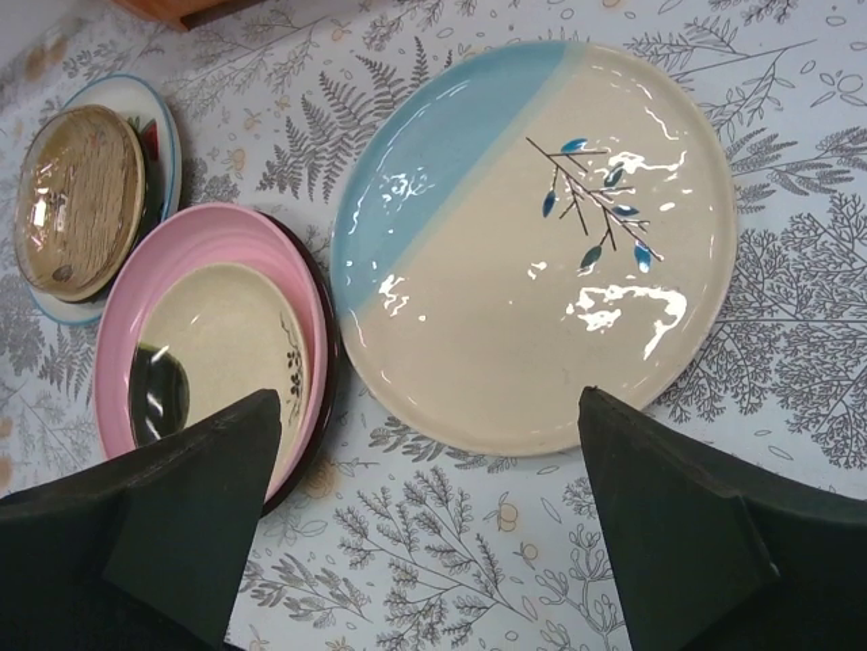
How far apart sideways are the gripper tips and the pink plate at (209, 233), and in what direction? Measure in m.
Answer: I need to move sideways to line up with the pink plate at (209, 233), and the move is 0.143 m left.
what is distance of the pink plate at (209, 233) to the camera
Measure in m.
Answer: The distance between the lens and the pink plate at (209, 233) is 0.338 m.
